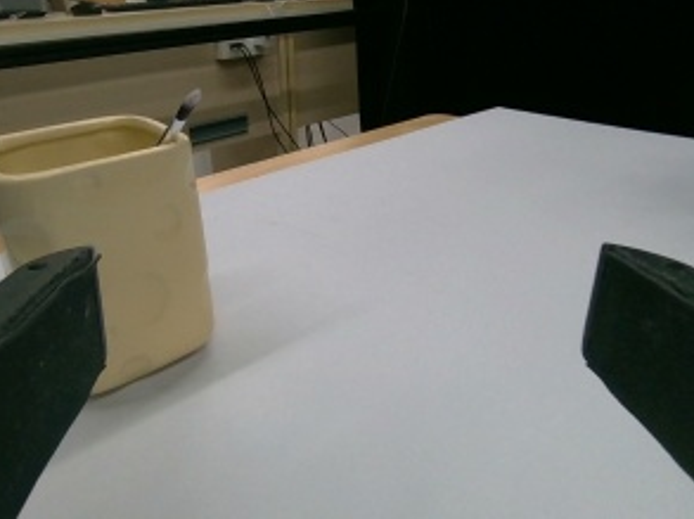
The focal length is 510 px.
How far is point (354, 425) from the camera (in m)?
0.21
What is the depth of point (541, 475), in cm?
18.6
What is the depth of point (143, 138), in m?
0.26
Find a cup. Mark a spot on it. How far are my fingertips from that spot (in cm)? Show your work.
Where the fingertips would meet: at (334, 264), depth: about 11.2 cm
Cup: at (81, 183), depth: about 19.3 cm
Forward = object depth - fingertip depth = 19.3 - 11.2 = 8.1 cm
Right of the fingertips: about -8.8 cm
Down from the fingertips: about -2.6 cm
Straight-line distance = sqrt(forward^2 + right^2 + down^2) = sqrt(8.1^2 + (-8.8)^2 + (-2.6)^2) = 12.2 cm
